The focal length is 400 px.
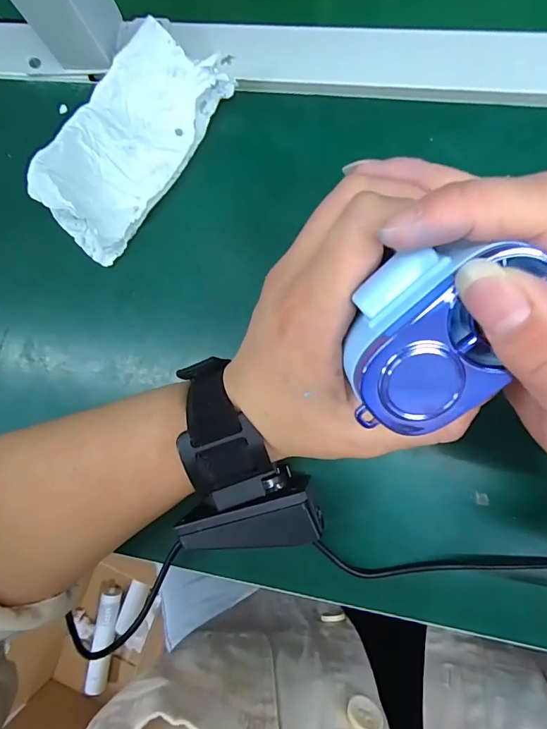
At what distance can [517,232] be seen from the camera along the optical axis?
108mm

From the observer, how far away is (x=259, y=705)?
0.17 metres

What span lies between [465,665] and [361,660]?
5.0 centimetres

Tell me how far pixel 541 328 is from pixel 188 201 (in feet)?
0.73

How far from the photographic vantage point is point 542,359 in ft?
0.34

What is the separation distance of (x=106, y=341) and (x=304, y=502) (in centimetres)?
15.5

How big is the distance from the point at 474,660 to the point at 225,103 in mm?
345

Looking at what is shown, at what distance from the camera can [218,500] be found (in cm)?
19.1

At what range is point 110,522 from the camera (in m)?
0.18

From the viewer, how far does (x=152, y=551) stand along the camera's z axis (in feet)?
0.74

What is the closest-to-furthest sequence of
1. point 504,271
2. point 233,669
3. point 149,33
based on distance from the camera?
1. point 504,271
2. point 233,669
3. point 149,33

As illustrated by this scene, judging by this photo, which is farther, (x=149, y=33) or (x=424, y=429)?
(x=149, y=33)

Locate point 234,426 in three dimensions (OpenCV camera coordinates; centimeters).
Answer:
(-1.6, 2.6, 16.7)

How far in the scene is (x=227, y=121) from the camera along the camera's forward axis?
0.26 meters

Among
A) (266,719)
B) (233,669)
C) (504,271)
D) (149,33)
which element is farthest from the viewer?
(149,33)

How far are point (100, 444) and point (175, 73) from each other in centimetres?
22.8

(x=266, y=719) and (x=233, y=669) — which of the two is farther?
(x=233, y=669)

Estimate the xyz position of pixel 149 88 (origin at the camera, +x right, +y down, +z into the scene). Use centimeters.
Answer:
(-7.9, -17.6, 25.4)

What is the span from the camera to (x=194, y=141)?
0.25 metres

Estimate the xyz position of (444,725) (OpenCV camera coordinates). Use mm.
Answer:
(72, 151, 169)

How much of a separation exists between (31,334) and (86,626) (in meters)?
1.00

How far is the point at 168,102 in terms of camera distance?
25.3cm

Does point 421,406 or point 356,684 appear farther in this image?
point 356,684
